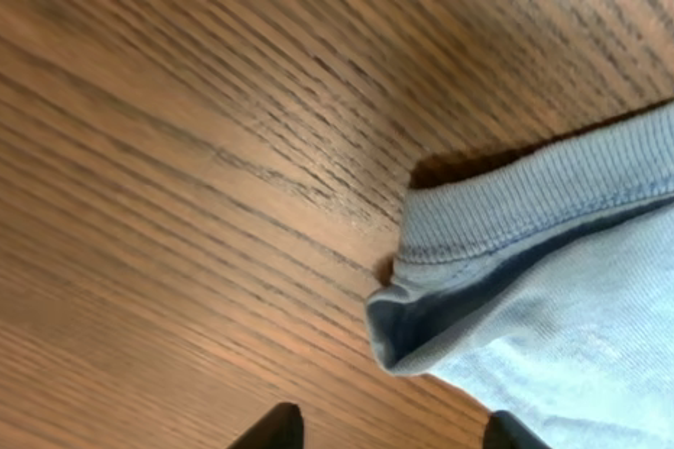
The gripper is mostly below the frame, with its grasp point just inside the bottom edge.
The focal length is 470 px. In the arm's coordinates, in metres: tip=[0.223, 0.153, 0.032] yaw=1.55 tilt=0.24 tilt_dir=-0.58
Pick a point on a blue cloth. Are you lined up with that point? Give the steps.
Blue cloth: at (621, 294)
Where the gripper would land: (412, 300)
Error right in the picture ~ 0.052 m
Error up in the picture ~ 0.009 m
Picture right, in the arm's axes = (cos(yaw), sin(yaw)) = (cos(1.55), sin(1.55)) = (0.021, 1.000)
Picture up, in the arm's axes = (-sin(yaw), cos(yaw)) = (-1.000, 0.021)
Move = error right * picture right + error up * picture up = 0.052 * (0.021, 1.000) + 0.009 * (-1.000, 0.021) = (-0.008, 0.052) m
Goal = tip + move = (0.223, 0.153) + (-0.008, 0.052) = (0.215, 0.205) m
Length of the move = sqrt((-0.008)**2 + 0.052**2) = 0.053 m
Lined up (within 0.02 m)? 0.053 >= 0.02, so no
